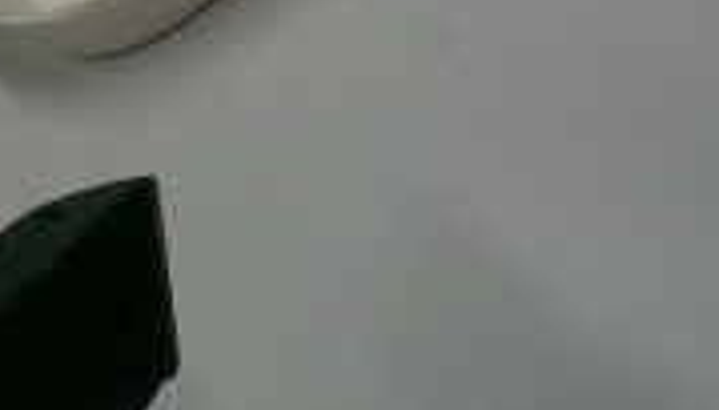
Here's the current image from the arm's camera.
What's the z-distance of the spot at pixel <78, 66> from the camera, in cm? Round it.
Roughly 19 cm
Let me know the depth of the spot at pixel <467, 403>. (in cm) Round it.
Roughly 13 cm
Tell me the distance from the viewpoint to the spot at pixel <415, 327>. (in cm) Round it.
Roughly 14 cm
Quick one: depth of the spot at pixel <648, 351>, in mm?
Roughly 123 mm
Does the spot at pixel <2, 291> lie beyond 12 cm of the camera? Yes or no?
No
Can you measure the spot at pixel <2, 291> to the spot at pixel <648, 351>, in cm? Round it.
Roughly 9 cm
